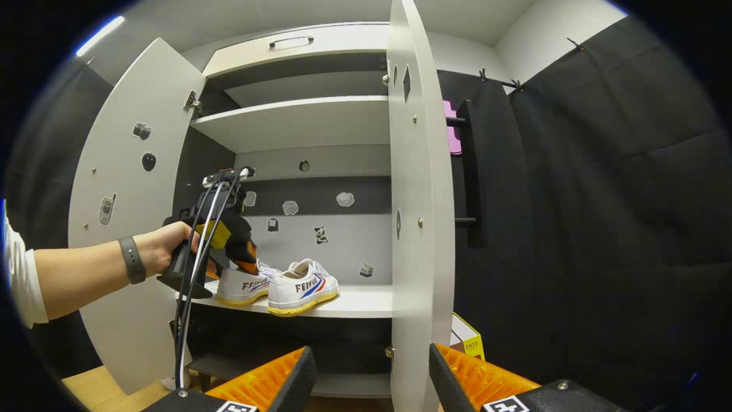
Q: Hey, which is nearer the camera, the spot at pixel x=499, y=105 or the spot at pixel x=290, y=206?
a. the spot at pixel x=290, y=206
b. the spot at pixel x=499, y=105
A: a
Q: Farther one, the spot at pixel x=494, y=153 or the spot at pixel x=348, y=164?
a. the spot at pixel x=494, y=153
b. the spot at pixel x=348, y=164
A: a
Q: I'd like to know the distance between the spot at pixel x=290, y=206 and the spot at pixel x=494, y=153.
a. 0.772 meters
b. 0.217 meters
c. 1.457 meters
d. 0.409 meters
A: a
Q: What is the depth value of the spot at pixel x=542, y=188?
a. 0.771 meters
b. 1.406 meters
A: a
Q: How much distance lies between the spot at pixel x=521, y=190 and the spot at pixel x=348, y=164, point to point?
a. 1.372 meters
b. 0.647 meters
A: b
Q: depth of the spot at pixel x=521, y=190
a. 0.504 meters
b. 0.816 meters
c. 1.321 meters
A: b
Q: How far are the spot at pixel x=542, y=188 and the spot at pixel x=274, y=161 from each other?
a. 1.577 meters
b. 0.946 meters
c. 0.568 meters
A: b
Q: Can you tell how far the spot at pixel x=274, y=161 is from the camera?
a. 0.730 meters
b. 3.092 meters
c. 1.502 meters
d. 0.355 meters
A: a
